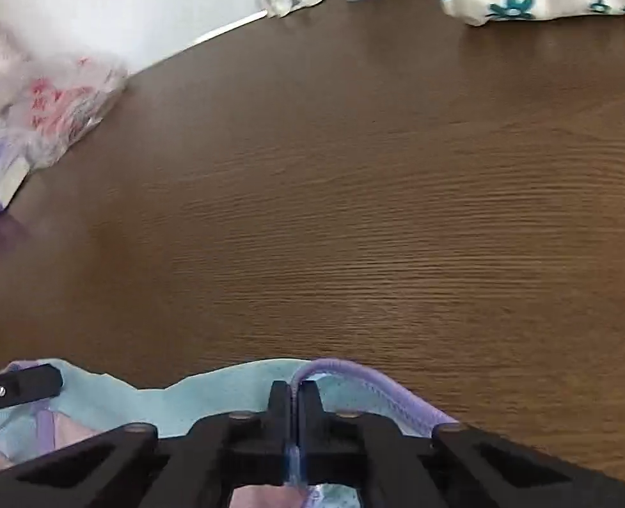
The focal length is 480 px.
<question>I'm checking: the spot at x=117, y=264 further than 54 cm from the camera?</question>
<answer>No.</answer>
<question>How far away from the viewer does the spot at x=157, y=485 sit?</question>
<answer>I'd say 6.4 cm.</answer>
<question>I'd like the distance from the camera to the spot at x=572, y=260.</question>
<answer>15.9 cm or so.</answer>
<question>I'd like the distance from the camera to the spot at x=478, y=89.</question>
<answer>It's about 25.4 cm away.</answer>
<question>Order the spot at x=467, y=495 and the spot at x=412, y=217 by distance to the camera: which is closest?</question>
<answer>The nearer one is the spot at x=467, y=495.</answer>
<question>Would the spot at x=331, y=30 be more than 89 cm from the camera in this shot?</question>
<answer>No.</answer>
